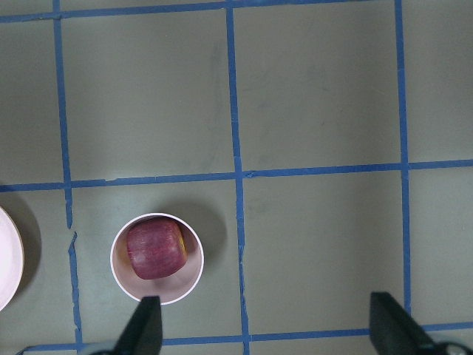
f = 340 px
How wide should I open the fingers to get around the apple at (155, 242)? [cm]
7.1
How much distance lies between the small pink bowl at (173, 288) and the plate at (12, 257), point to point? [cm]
23.7
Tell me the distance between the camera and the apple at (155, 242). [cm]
44.4
